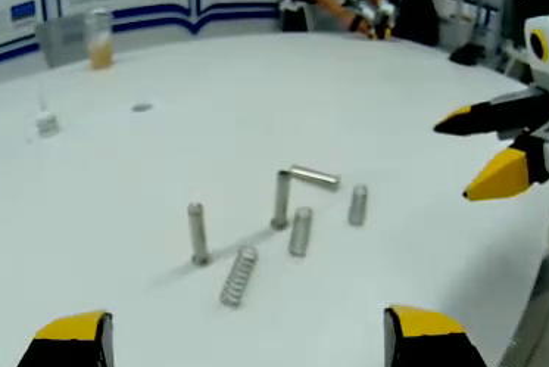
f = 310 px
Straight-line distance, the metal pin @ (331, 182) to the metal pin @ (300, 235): 9.3 cm.
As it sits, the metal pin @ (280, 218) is 5.5 cm tall.
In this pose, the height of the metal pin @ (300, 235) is 1.5 cm.
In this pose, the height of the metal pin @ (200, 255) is 5.8 cm.
